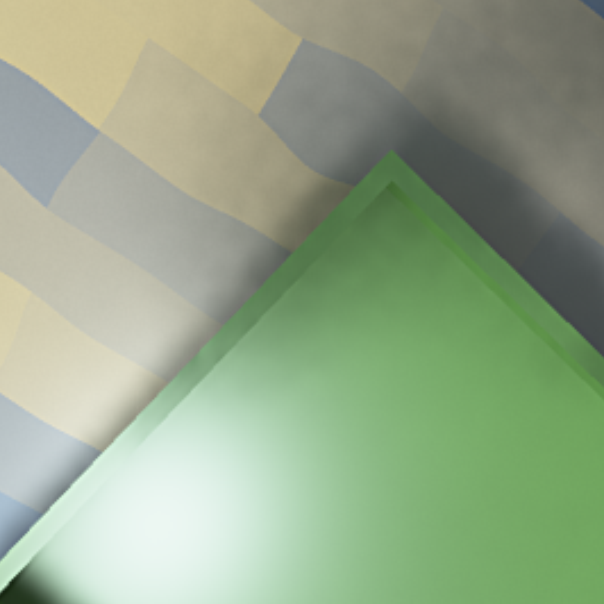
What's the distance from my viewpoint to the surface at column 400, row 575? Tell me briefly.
The surface at column 400, row 575 has a depth from the camera of 22.0 cm.
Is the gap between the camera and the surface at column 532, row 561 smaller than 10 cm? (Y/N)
N
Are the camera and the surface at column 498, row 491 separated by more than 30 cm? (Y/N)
N
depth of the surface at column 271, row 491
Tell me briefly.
The estimated depth of the surface at column 271, row 491 from the camera is 21.9 cm.
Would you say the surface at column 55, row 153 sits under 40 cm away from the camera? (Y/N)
Y
